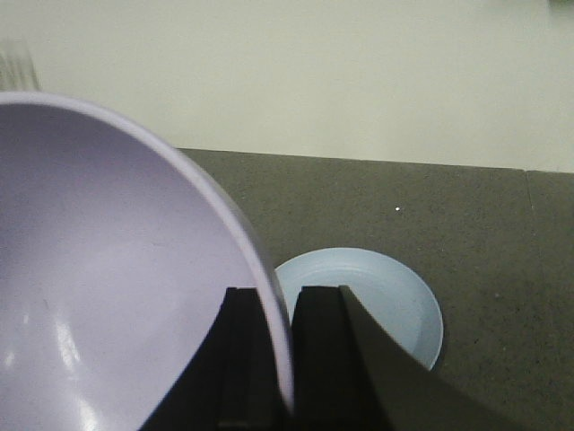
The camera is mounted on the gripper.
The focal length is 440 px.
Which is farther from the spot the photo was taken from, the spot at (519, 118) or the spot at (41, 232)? spot at (519, 118)
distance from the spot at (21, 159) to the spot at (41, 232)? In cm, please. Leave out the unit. 3.0
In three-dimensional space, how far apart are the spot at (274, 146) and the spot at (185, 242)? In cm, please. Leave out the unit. 74.7
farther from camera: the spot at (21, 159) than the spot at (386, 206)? No
